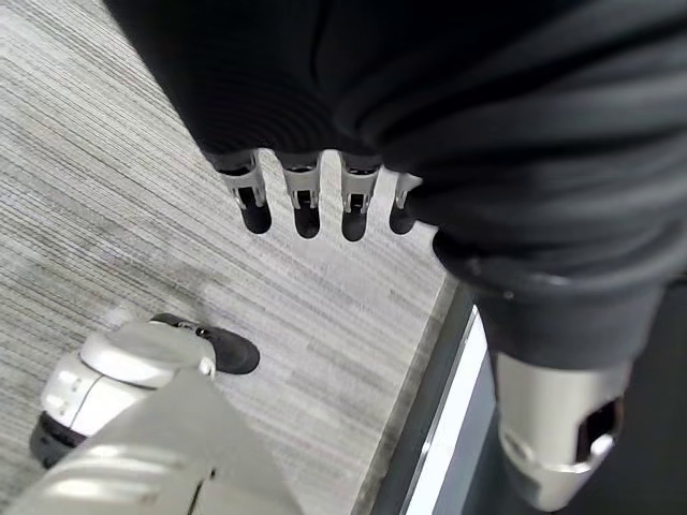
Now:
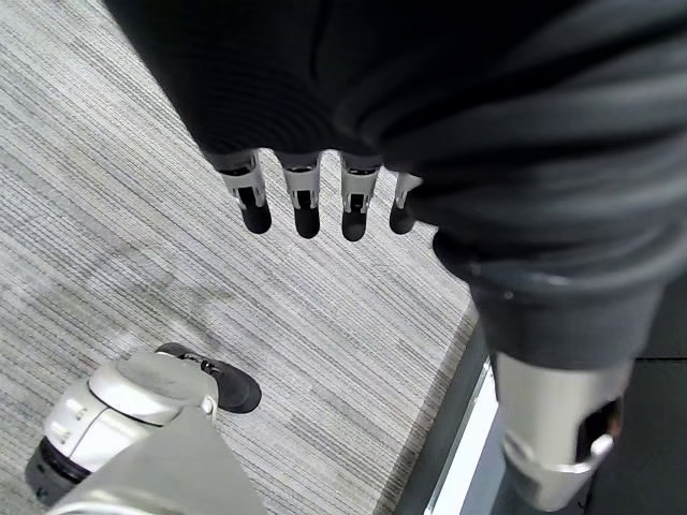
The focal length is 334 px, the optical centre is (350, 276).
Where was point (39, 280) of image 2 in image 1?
[15, 262]
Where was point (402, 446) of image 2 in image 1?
[399, 390]
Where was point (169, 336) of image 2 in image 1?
[159, 307]
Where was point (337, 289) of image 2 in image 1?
[324, 246]
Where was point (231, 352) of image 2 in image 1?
[225, 317]
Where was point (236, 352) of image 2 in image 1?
[230, 317]
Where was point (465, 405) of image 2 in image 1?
[456, 346]
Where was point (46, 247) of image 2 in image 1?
[16, 227]
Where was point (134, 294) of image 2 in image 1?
[117, 267]
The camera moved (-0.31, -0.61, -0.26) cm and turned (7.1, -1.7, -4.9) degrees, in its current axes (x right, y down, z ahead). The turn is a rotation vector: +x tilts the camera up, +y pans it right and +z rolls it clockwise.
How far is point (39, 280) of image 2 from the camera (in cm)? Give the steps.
Match in image 1: (15, 262)
Lens distortion: small
With the camera's turn undone = (15, 262) rotated by (-7.1, 1.7, 4.9) degrees = (36, 276)
Shift in y = 276 - 280 = -4 px, too small to triangulate
Estimated depth ≈ 48.3 cm
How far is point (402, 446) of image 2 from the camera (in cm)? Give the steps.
Match in image 1: (399, 390)
Lens distortion: small
With the camera's turn undone = (399, 390) rotated by (-7.1, 1.7, 4.9) degrees = (400, 444)
Shift in x = 400 - 402 = -2 px, too small to triangulate
Estimated depth ≈ 67.6 cm
